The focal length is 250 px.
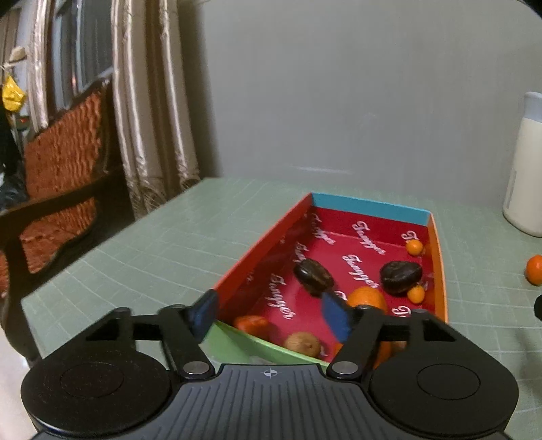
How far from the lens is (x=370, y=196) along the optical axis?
0.49 meters

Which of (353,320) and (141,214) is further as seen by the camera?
(141,214)

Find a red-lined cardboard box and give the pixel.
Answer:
(264, 244)

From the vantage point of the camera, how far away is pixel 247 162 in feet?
2.20

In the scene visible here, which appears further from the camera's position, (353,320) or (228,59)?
(228,59)

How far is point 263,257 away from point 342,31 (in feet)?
1.70

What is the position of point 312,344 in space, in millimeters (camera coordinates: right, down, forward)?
(32, 84, 178)

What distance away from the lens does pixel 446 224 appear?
1.197ft

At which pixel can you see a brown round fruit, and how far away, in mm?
(303, 343), 177 mm

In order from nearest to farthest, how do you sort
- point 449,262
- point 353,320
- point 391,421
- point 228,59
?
point 391,421, point 353,320, point 449,262, point 228,59

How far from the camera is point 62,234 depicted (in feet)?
2.79

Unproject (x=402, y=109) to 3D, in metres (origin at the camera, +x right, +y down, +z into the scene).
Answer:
(0.281, -0.266, 0.441)

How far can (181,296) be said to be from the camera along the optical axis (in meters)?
0.27

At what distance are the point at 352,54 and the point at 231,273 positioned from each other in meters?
0.52

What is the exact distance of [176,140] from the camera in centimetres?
63.1

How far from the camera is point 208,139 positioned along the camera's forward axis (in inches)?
27.05

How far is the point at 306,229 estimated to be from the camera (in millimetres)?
348

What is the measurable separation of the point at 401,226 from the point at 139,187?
0.65m

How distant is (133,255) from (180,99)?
1.501 ft
